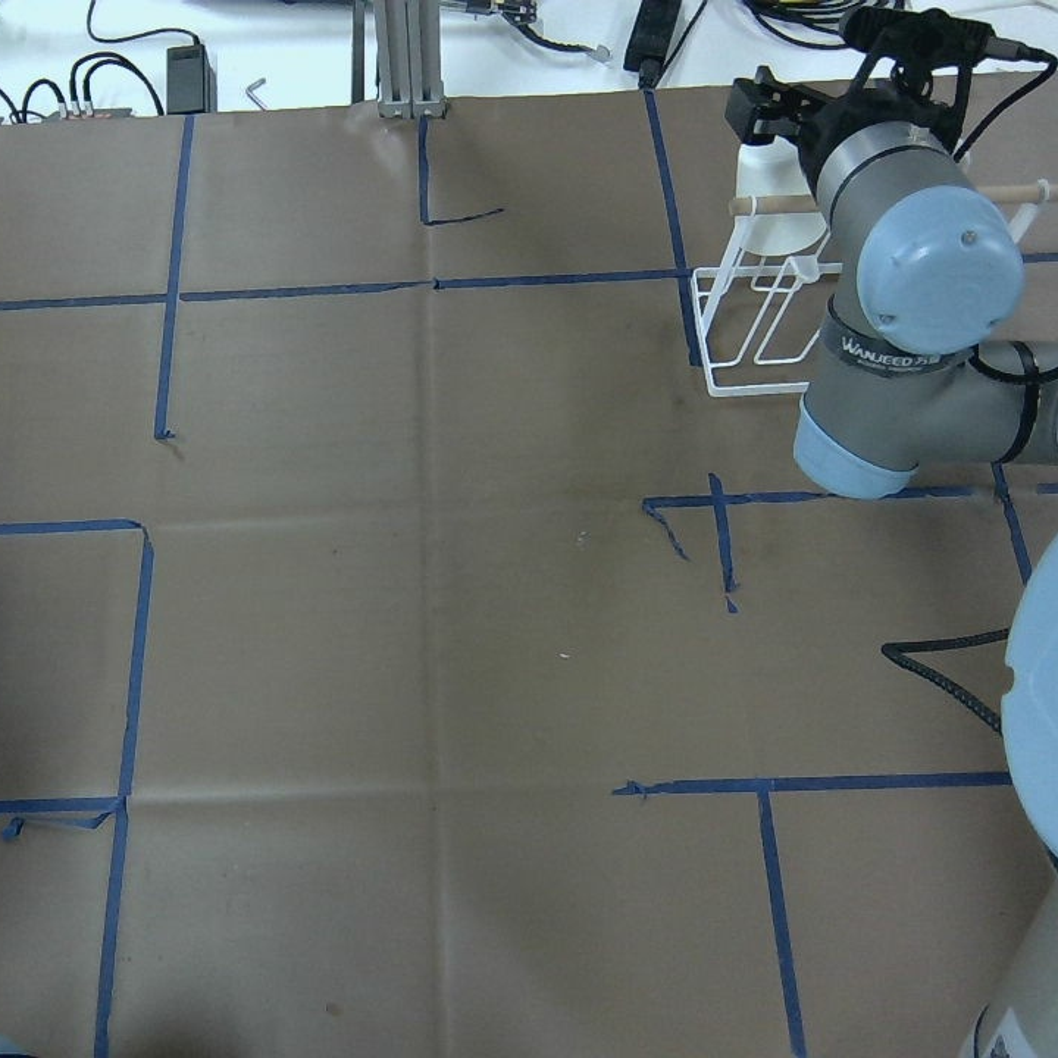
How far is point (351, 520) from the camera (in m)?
0.89
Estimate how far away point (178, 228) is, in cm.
103.2
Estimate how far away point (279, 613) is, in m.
0.86
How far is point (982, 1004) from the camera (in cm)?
71.2
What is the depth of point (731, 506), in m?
0.87
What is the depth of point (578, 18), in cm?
122.9
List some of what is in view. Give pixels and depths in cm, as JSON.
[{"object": "black power adapter", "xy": [191, 85], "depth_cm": 119.3}]
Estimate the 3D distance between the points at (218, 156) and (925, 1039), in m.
0.99
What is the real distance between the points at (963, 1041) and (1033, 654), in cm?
53.4
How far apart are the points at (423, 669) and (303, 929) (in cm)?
21.5
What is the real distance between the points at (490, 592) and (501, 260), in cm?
34.0
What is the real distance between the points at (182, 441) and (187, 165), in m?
0.32
